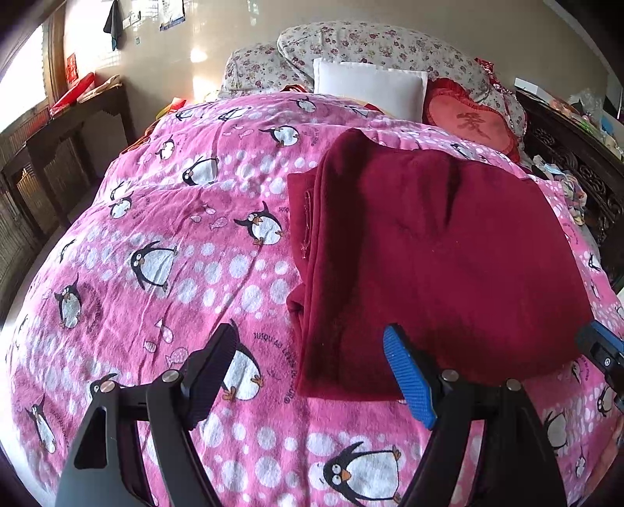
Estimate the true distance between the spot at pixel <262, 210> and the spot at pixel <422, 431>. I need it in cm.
24.9 cm

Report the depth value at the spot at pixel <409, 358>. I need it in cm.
8.3 cm

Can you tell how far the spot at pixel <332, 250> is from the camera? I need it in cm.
16.9 cm

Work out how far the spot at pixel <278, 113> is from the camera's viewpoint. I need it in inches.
12.3 in

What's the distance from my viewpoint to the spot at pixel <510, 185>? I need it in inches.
8.0 in

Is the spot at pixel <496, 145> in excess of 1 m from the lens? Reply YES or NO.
NO

